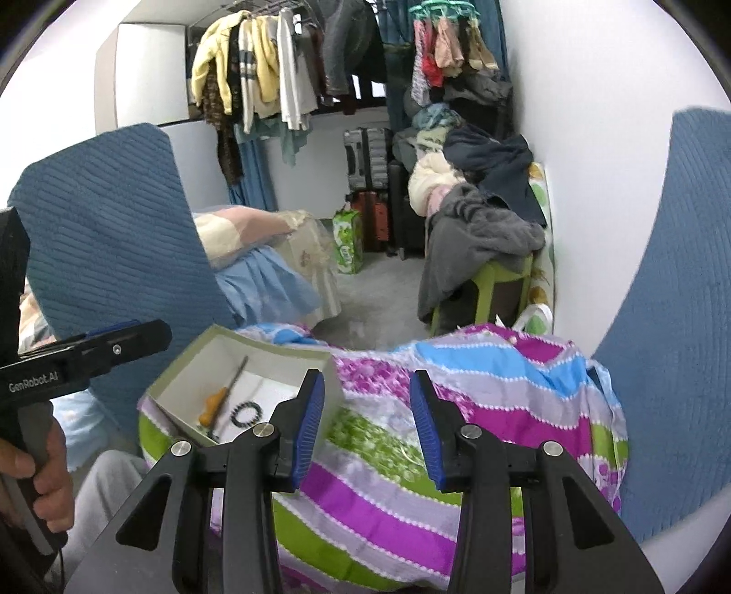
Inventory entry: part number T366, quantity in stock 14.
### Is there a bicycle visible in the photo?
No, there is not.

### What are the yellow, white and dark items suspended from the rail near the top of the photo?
They are garments hung up on a rail.

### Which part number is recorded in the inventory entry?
The recorded part number is T366.

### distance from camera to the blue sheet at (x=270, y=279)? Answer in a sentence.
From where the picture was taken, the blue sheet at (x=270, y=279) is about 71.0 centimetres away.

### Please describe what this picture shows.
The picture shows a cluttered bedroom viewed past a black and blue gripper, with a striped, colourful bedspread in the foreground and belongings piled up and hung behind it.

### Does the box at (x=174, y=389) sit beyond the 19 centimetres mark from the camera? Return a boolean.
True

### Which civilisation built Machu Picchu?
Machu Picchu was built by the Inca civilisation.

